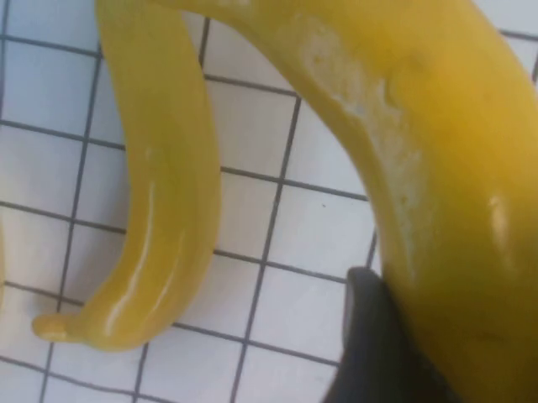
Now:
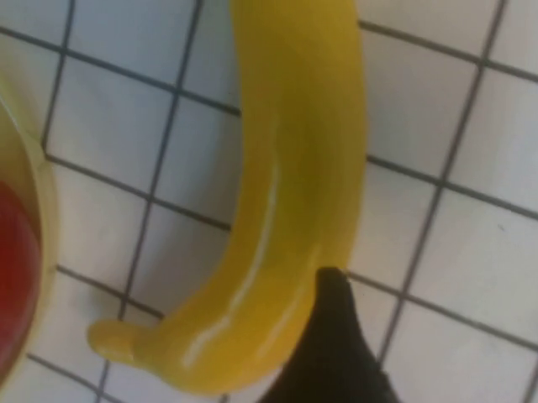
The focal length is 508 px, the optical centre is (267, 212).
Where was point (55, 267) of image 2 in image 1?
[4, 283]
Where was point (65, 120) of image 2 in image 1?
[1, 170]
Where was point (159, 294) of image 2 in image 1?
[86, 290]
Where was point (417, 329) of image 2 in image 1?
[278, 287]
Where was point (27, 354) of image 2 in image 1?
out of view
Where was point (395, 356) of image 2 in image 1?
[266, 309]
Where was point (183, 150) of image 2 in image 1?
[91, 180]
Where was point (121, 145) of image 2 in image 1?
[45, 183]
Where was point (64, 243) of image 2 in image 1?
[9, 264]
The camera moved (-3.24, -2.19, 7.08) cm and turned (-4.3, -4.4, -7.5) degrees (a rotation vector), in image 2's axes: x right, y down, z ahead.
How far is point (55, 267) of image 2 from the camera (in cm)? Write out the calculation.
Match in image 1: (4, 283)
Lens distortion: small
Without the rotation = (4, 283) rotated by (4.3, 4.4, 7.5) degrees = (49, 212)
Disparity in y = 212 - 267 = -55 px
Pixels from centre = 212 - 212 = 0 px
Depth = (focal length · move down - pixels from centre · move ahead) / disparity = (508 · (-2.19) - 0 · 7.08) / (-55) = (-1112.52 - 0) / (-55) = -1112.52 / (-55) = 20.2 cm
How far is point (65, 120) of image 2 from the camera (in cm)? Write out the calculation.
Match in image 1: (1, 170)
Lens distortion: small
Without the rotation = (1, 170) rotated by (4.3, 4.4, 7.5) degrees = (56, 102)
Disparity in y = 102 - 120 = -18 px
Pixels from centre = 102 - 212 = -110 px
Depth = (focal length · move down - pixels from centre · move ahead) / disparity = (508 · (-2.19) - (-110) · 7.08) / (-18) = (-1112.52 - (-778.8)) / (-18) = -333.72 / (-18) = 18.5 cm
